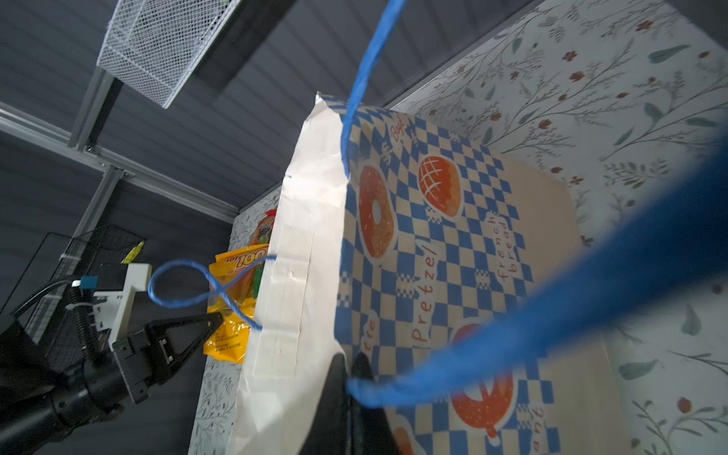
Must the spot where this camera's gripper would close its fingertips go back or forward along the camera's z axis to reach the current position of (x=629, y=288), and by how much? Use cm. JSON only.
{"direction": "back", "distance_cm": 3.6}

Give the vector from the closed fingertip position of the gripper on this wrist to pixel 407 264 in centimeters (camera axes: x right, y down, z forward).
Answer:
(3.6, -2.6, 6.1)

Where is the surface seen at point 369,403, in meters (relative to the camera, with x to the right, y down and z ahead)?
(0.005, 0.045, 0.068)

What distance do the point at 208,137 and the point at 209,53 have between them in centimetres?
23.8

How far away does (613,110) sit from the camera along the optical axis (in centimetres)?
32.3

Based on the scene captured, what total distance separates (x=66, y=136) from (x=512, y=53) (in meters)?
1.07

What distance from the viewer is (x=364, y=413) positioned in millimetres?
65

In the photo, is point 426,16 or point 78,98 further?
point 78,98

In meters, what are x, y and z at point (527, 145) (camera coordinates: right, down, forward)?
(0.263, -0.106, 0.377)

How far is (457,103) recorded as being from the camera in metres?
0.48

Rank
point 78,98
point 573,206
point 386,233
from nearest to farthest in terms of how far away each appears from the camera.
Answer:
point 386,233
point 573,206
point 78,98

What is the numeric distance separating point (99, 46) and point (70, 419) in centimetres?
61.9

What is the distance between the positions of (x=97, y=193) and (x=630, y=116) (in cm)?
111.7

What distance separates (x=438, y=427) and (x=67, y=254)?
0.88 meters

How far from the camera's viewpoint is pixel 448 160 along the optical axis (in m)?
0.21

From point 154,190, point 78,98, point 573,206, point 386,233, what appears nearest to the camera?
point 386,233

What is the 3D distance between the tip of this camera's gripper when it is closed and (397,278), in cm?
6.3

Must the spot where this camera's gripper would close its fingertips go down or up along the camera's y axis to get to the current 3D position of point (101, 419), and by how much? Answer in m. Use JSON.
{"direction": "down", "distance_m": 0.147}

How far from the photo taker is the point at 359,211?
137 mm

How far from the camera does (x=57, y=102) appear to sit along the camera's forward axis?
0.61 m

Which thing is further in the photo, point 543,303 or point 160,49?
point 160,49

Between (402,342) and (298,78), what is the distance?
599 millimetres

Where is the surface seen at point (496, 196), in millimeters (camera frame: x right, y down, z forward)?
(126, -20, 220)

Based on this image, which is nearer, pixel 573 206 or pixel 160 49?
pixel 573 206

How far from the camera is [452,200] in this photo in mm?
196

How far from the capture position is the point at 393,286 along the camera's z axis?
14.4 centimetres

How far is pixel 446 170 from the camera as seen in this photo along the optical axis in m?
0.20
